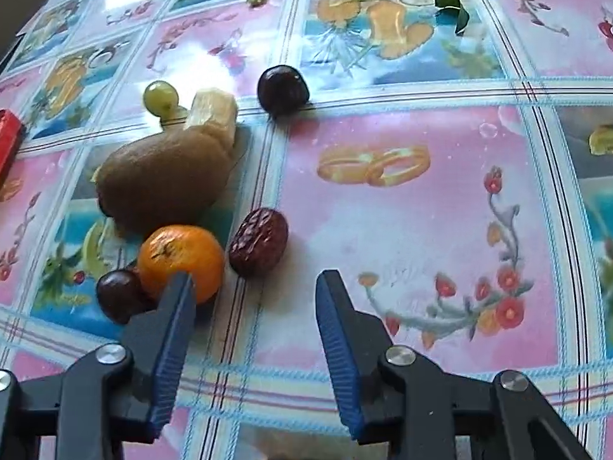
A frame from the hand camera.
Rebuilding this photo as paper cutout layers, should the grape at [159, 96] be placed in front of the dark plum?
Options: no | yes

no

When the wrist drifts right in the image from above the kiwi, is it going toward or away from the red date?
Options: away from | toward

toward

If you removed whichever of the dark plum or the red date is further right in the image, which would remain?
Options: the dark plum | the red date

the dark plum

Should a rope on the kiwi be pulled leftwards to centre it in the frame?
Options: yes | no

no

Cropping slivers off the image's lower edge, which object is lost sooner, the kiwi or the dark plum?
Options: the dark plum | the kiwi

the dark plum

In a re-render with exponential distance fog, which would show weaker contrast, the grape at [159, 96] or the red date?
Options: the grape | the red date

the grape

